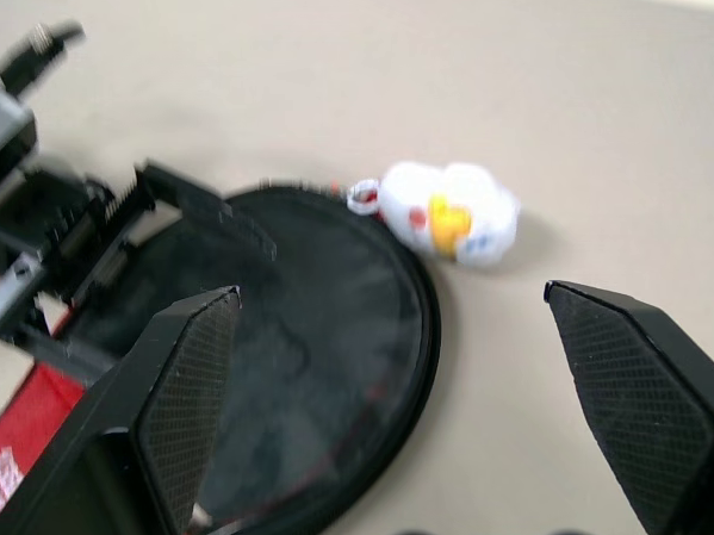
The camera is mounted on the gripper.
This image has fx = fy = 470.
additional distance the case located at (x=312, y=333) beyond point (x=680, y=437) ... 15.4 cm
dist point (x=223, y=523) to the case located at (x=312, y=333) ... 8.5 cm
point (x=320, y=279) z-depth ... 23.5 cm
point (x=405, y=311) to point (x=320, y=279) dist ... 4.6 cm
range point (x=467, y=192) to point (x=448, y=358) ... 7.8 cm
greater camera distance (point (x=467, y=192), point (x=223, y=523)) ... point (x=467, y=192)
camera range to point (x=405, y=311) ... 21.9 cm
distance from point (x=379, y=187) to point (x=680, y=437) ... 19.8 cm
